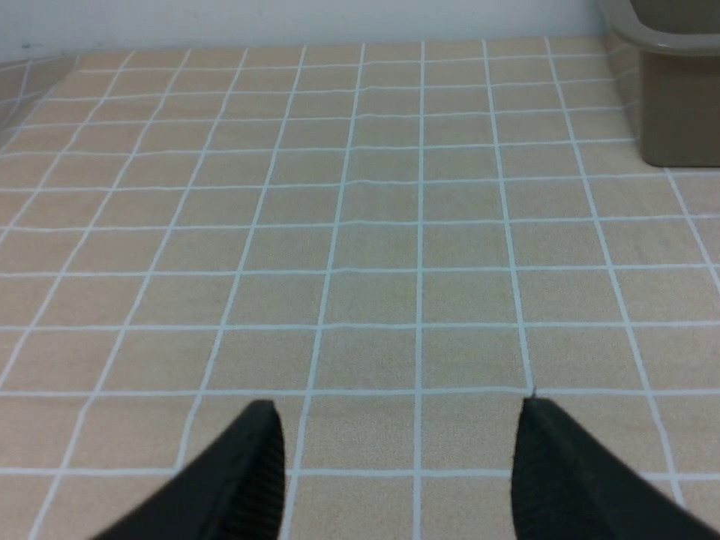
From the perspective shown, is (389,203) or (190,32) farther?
(190,32)

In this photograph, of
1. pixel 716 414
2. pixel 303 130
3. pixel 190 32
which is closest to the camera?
pixel 716 414

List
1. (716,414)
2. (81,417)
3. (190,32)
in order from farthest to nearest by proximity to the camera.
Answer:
(190,32) → (81,417) → (716,414)

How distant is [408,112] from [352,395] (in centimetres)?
24.4

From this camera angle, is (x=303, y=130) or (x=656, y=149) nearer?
(x=656, y=149)

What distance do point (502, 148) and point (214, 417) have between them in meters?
0.247

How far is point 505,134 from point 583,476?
14.70 inches

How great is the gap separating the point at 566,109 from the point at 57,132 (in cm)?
35.2

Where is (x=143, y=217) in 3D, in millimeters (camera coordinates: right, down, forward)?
(-126, -31, 403)

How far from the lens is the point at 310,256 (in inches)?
14.31

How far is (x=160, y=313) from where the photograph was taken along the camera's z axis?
34.1cm

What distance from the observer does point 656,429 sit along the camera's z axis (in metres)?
0.266

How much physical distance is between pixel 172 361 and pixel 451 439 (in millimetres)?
135

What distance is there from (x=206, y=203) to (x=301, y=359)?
0.142 m

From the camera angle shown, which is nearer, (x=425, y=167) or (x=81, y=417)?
(x=81, y=417)

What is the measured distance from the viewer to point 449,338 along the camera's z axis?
1.023 feet

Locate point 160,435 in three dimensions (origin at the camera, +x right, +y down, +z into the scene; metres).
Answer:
(-0.083, 0.069, 0.287)

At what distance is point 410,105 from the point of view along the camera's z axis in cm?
47.4

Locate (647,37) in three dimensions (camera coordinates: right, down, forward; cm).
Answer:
(13.8, -11.2, 32.4)

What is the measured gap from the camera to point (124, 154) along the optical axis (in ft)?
1.500

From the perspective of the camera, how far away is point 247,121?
0.476 m

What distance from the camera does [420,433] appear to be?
10.81 inches

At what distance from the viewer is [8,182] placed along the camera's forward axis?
1.449 feet
